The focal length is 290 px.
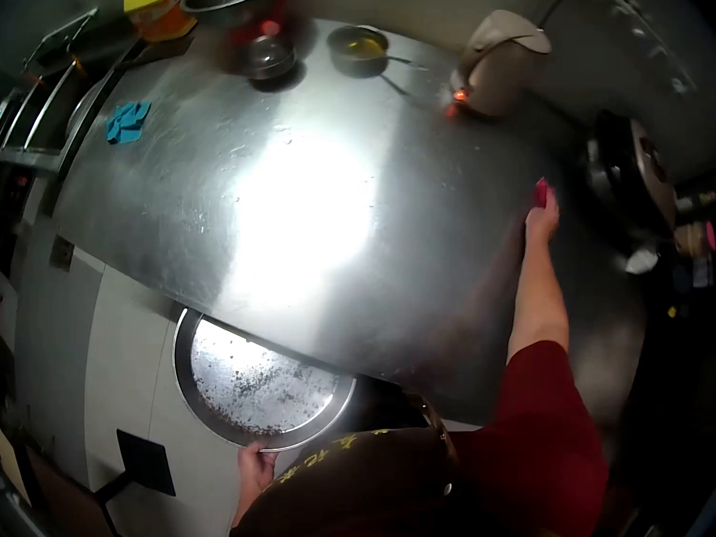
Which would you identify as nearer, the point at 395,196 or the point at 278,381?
the point at 395,196

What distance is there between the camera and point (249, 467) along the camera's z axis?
1.406ft

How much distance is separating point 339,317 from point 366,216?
183 millimetres

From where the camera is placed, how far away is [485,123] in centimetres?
59.9

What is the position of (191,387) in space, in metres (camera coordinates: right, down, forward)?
(-0.352, 0.252, 0.509)

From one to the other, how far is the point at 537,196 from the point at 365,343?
0.472 metres

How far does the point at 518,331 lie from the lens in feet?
1.224

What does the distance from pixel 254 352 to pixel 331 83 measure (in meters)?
0.625

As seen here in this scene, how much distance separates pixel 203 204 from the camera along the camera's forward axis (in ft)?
1.649

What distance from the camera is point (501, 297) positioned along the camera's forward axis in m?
0.529

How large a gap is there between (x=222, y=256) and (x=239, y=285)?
0.064 m

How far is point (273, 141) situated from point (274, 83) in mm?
164

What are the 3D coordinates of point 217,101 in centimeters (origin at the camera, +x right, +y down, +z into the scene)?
(-31.4, -38.4, 52.8)

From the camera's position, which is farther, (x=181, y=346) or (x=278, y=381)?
(x=278, y=381)

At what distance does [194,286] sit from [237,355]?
191mm

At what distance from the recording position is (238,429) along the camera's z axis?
51.7 cm

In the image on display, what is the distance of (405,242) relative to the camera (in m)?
0.517

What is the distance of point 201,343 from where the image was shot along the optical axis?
563 millimetres

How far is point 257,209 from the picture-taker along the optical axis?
50.4 cm

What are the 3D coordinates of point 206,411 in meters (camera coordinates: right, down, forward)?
(-0.323, 0.309, 0.511)
